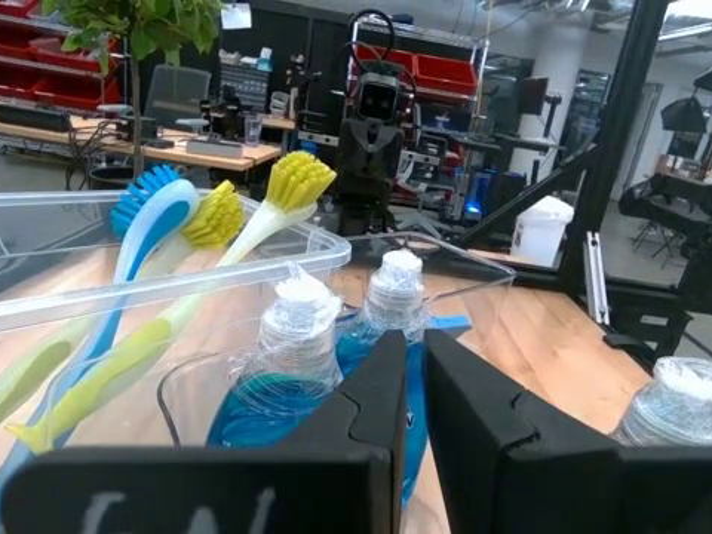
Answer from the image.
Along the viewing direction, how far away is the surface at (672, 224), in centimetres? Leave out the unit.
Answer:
82.7
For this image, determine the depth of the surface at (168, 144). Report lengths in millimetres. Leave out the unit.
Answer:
2020
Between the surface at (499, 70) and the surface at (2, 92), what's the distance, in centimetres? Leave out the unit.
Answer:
448.8
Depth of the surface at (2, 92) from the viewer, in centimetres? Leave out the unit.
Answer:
430.3
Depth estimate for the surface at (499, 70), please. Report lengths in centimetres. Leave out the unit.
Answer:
452.9
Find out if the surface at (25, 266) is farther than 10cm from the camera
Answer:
yes
